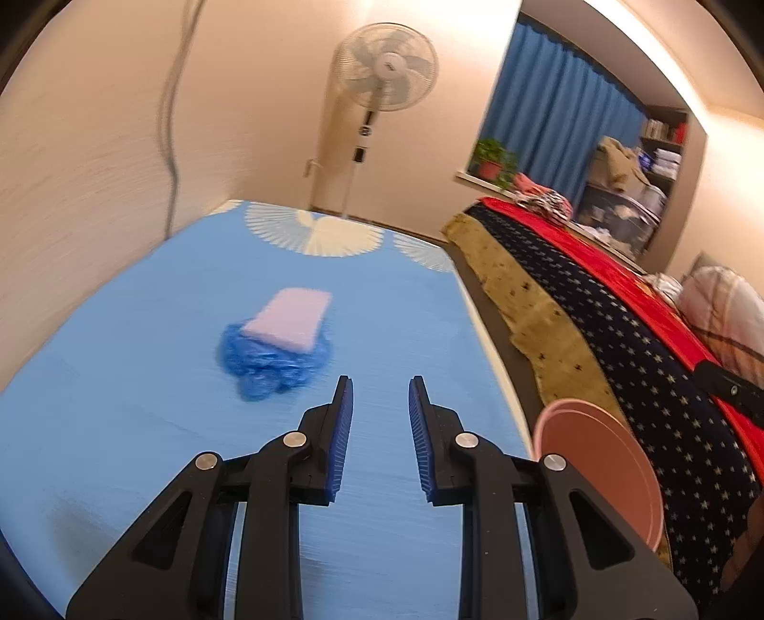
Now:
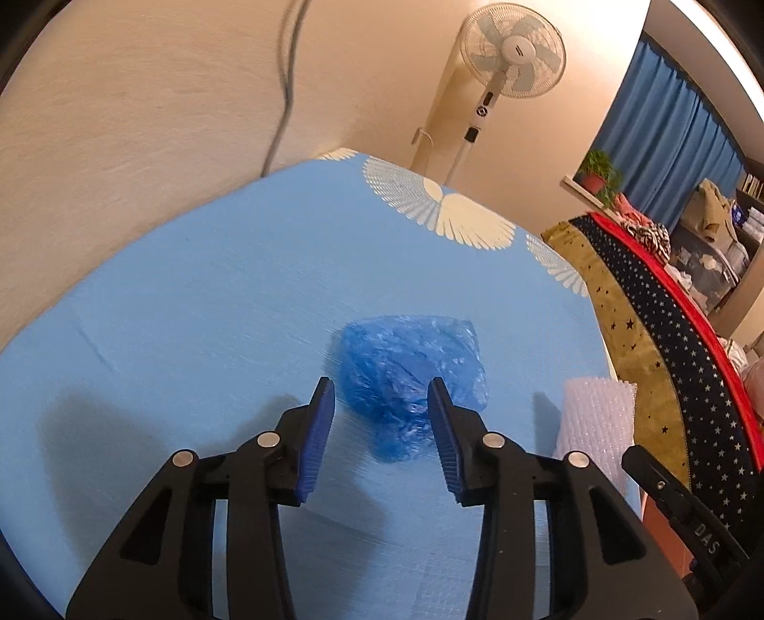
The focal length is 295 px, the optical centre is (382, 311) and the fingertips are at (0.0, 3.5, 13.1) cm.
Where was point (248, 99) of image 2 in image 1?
[143, 183]
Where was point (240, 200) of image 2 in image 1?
[147, 265]
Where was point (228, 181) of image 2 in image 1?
[136, 251]
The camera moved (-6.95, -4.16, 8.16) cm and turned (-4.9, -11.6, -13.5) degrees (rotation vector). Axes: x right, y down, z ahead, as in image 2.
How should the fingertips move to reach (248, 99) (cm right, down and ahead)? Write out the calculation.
Match in image 1: (143, 183)
Lens distortion: too large to triangulate
Estimated depth ≈ 19.7 cm
Right of the camera ≈ -12.3 cm
Down from the camera ≈ -19.5 cm
From the fingertips = (right, down, depth) - fingertips = (-12.3, -19.5, 19.7) - (0.0, 3.5, 13.1) = (-12.3, -23.0, 6.6) cm
Between the fingers? no
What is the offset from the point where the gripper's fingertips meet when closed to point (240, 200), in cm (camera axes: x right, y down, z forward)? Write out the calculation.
Match in image 1: (147, 265)
Lens distortion: too large to triangulate
Estimated depth ≈ 24.1 cm
Right of the camera ≈ -13.4 cm
Down from the camera ≈ -10.6 cm
From the fingertips = (right, down, depth) - fingertips = (-13.4, -10.6, 24.1) - (0.0, 3.5, 13.1) = (-13.4, -14.1, 11.0) cm
Between the fingers? no
